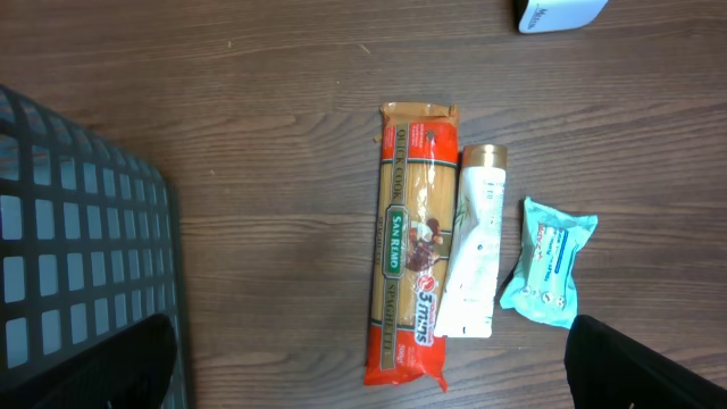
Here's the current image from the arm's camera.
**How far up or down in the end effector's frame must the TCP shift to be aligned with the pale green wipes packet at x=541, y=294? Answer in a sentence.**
For the arm to point straight at the pale green wipes packet at x=541, y=294, its up/down shift in the tool frame is 18.8 centimetres down.

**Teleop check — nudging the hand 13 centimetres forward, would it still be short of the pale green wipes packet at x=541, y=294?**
yes

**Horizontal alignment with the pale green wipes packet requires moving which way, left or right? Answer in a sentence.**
The pale green wipes packet lies to the gripper's right.

